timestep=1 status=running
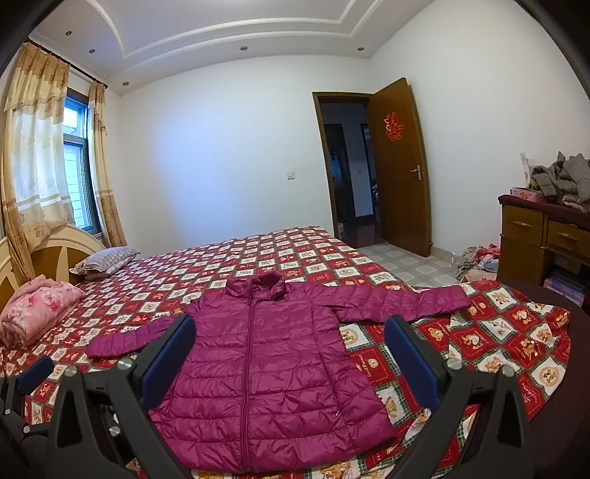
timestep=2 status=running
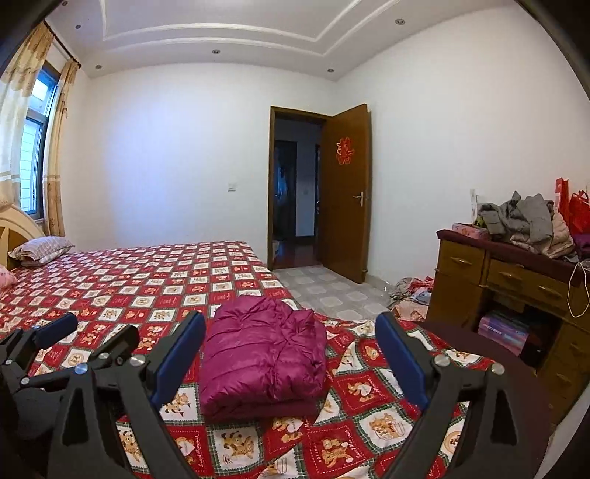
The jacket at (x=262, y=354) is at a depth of 0.33 meters.
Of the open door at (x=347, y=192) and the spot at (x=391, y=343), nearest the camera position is the spot at (x=391, y=343).
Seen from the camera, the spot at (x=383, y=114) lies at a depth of 1.86 meters.
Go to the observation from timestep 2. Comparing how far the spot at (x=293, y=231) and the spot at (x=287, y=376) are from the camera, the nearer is the spot at (x=287, y=376).
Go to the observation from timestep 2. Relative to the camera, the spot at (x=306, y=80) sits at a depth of 2.41 meters.
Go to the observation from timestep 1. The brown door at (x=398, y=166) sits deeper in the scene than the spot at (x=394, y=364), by 1.97 meters.
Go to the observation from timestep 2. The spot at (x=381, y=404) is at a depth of 0.29 meters.
